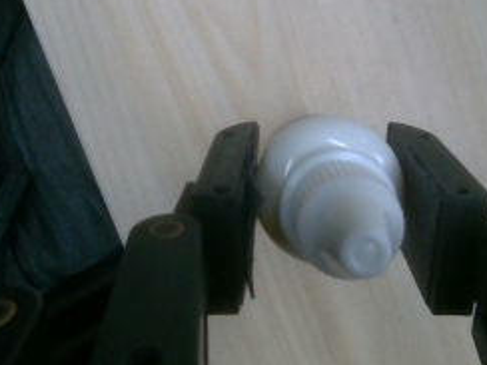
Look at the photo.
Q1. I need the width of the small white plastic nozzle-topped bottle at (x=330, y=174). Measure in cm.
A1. ~3 cm

